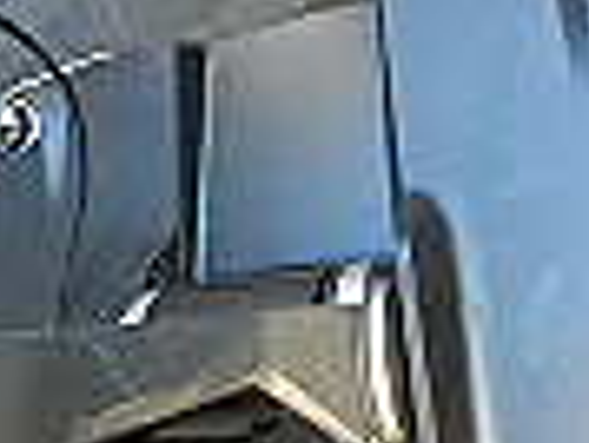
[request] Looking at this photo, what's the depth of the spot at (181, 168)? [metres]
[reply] roughly 0.512 m
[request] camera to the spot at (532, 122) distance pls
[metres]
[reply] roughly 0.390 m
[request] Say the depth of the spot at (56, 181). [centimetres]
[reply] roughly 55.5 cm
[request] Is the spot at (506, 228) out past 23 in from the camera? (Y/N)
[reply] N
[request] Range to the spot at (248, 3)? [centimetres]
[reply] roughly 81.5 cm
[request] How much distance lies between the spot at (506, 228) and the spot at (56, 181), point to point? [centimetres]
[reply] roughly 40.7 cm
